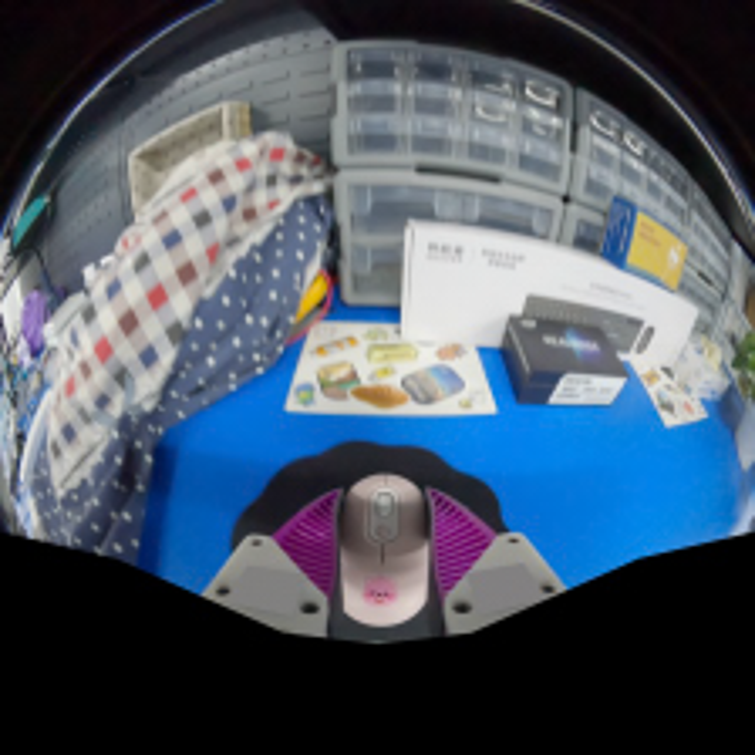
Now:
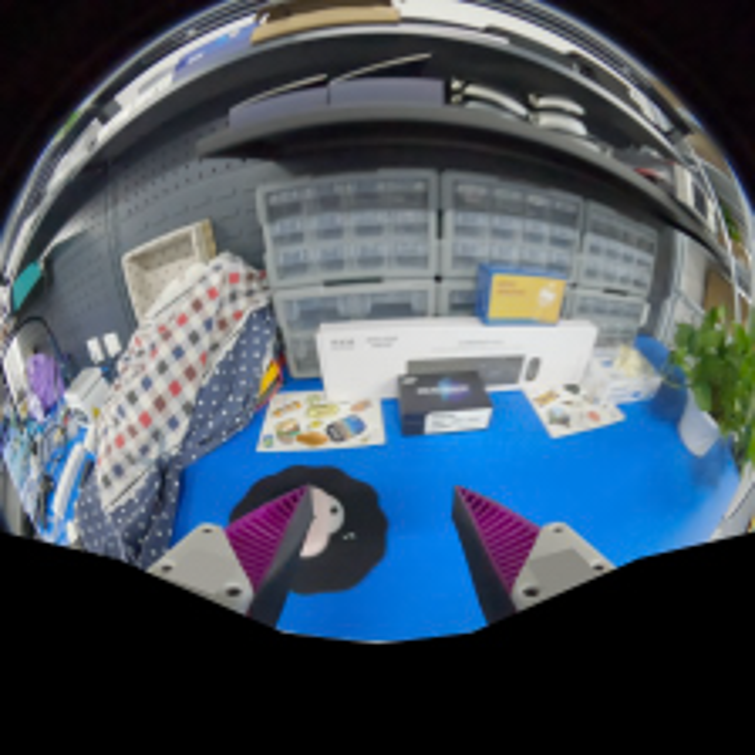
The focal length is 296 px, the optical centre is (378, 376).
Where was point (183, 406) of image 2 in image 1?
[168, 328]
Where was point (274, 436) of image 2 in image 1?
[316, 387]
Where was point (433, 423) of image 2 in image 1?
[563, 388]
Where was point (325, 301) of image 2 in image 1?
[416, 192]
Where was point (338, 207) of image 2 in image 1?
[450, 80]
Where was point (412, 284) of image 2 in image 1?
[536, 198]
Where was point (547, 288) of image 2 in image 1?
[675, 248]
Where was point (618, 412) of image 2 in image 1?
[703, 409]
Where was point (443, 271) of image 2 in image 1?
[573, 192]
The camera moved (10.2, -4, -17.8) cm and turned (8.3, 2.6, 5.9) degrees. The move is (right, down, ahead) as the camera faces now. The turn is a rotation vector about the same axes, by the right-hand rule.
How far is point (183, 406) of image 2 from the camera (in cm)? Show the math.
In image 1: (168, 328)
Lens distortion: too large to triangulate
Depth by eye ≈ 39.4 cm
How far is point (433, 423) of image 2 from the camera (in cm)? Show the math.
In image 1: (563, 388)
Lens distortion: too large to triangulate
Depth by eye ≈ 45.2 cm
